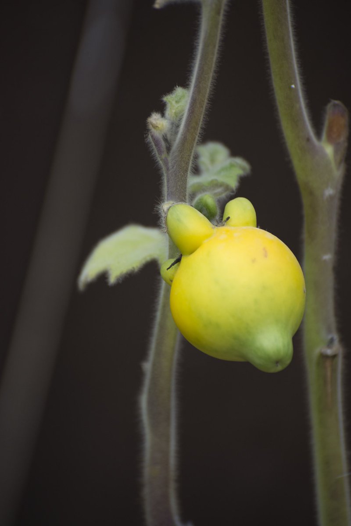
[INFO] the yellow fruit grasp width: 4.5 centimeters
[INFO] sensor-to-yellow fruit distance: 26.0 centimeters
